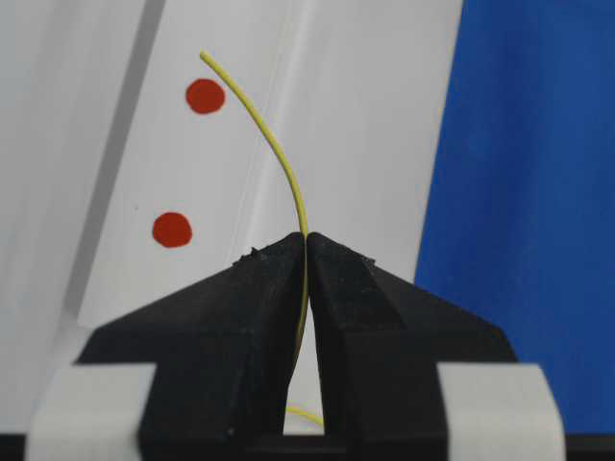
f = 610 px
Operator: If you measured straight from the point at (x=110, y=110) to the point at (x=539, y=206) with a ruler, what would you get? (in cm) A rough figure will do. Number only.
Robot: 22
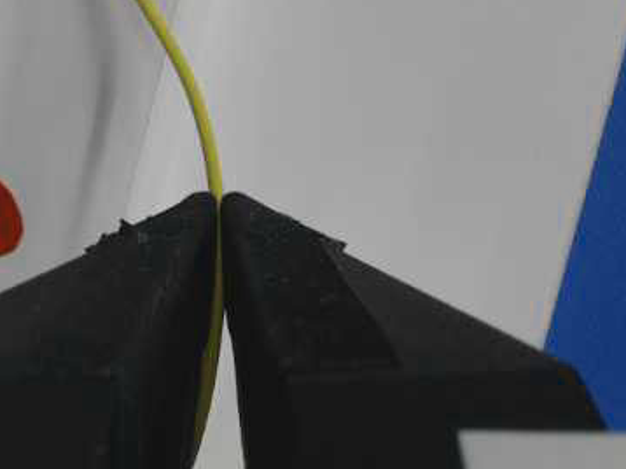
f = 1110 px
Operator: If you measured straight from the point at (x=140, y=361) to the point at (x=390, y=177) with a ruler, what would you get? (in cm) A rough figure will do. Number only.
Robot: 14
